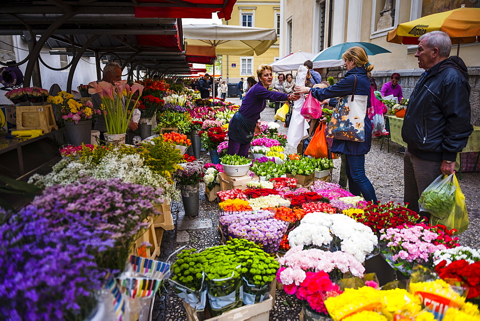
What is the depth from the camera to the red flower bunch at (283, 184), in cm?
431.2
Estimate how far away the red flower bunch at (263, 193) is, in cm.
373.8
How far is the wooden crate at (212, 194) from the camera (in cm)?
498.0
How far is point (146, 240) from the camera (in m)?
2.82
